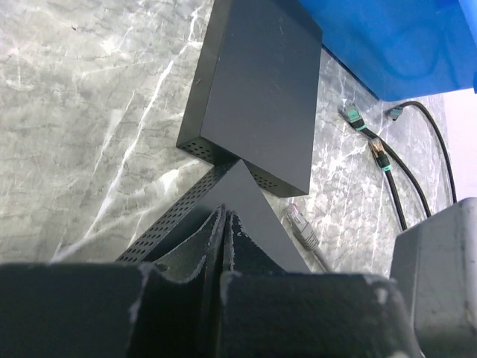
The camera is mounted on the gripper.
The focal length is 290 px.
The black perforated switch box at pixel 250,110 lies at roughly 18.2cm from the camera.
In this image, the black perforated switch box at pixel 250,110 sits on the gripper's right.
